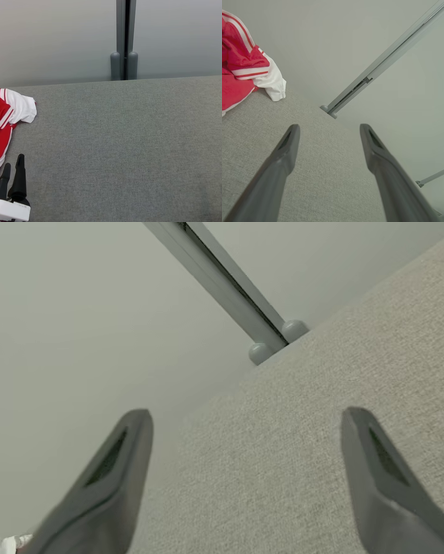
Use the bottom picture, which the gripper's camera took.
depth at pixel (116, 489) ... 0.08 meters
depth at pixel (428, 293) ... 0.35 meters
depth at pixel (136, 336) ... 0.82 meters
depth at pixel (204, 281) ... 0.76 meters
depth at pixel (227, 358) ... 0.84 meters
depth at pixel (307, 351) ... 0.42 meters
